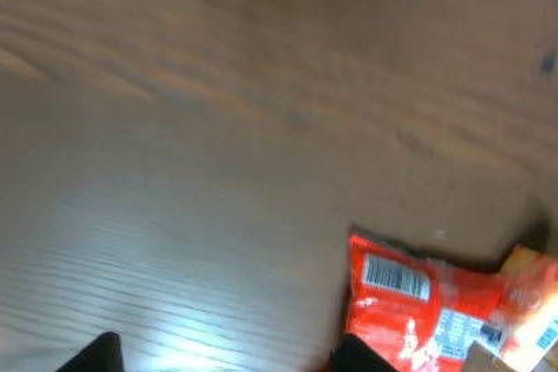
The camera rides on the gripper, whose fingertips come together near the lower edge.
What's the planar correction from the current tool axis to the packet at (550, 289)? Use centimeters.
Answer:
Right: 20.6 cm and down: 10.0 cm.
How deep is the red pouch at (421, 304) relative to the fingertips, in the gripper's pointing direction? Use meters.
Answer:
0.157 m.
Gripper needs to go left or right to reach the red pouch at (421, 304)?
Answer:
Right.
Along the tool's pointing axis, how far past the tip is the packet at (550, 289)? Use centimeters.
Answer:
15.3 cm.
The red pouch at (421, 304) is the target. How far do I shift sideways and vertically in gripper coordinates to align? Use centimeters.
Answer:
Right: 12.9 cm and down: 11.4 cm.
